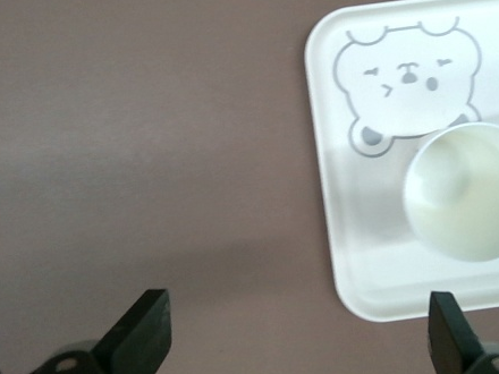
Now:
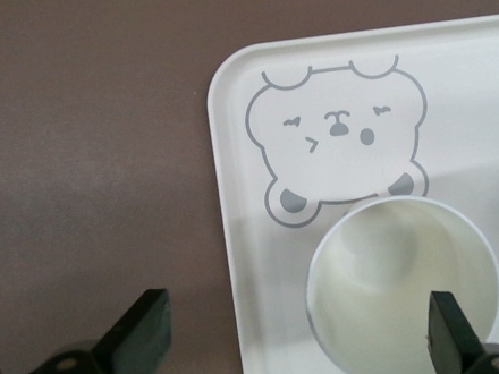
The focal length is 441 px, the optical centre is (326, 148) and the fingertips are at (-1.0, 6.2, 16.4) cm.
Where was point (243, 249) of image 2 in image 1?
[332, 175]
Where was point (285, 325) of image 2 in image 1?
[363, 234]
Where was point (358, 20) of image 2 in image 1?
out of view
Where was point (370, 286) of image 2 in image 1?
[433, 204]
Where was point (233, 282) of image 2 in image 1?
[325, 199]
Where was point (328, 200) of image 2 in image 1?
[400, 135]
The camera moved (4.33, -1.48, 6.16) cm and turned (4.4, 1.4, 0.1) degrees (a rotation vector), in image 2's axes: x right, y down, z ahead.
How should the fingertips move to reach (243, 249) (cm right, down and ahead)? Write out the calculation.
Match in image 1: (332, 175)
Lens distortion: small
Corrected for the turn = (332, 175) rotated by (-4.4, -1.4, -0.1) degrees = (321, 209)
Disparity in x = 321 - 243 = 78 px
Pixels from centre = 321 - 326 = -5 px
Depth = (focal length * move right - pixels from centre * move ahead) / disparity = (441 * 4.33 - (-5) * 6.16) / 78 = (1909.53 - (-30.8)) / 78 = 1940.33 / 78 = 24.9 cm
Right of the camera = (x - centre x) * depth / focal length = (243 - 326) * 24.9 / 441 = -4.7 cm
Down from the camera = (y - centre y) * depth / focal length = (249 - 148) * 24.9 / 441 = 5.7 cm
From the fingertips = (right, down, depth) - fingertips = (-4.7, 5.7, 24.9) - (-1.0, 6.2, 16.4) = (-3.7, -0.5, 8.5) cm
Between the fingers? no
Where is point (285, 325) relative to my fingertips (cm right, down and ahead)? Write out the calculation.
Match in image 1: (363, 234)
Lens distortion: small
Corrected for the turn = (363, 234) rotated by (-4.4, -1.4, -0.1) degrees = (353, 270)
Disparity in x = 353 - 285 = 68 px
Pixels from centre = 353 - 326 = 27 px
Depth = (focal length * move right - pixels from centre * move ahead) / disparity = (441 * 4.33 - 27 * 6.16) / 68 = (1909.53 - 166.32) / 68 = 1743.21 / 68 = 25.6 cm
Right of the camera = (x - centre x) * depth / focal length = (285 - 326) * 25.6 / 441 = -2.4 cm
Down from the camera = (y - centre y) * depth / focal length = (325 - 148) * 25.6 / 441 = 10.3 cm
From the fingertips = (right, down, depth) - fingertips = (-2.4, 10.3, 25.6) - (-1.0, 6.2, 16.4) = (-1.4, 4.1, 9.2) cm
Between the fingers? no
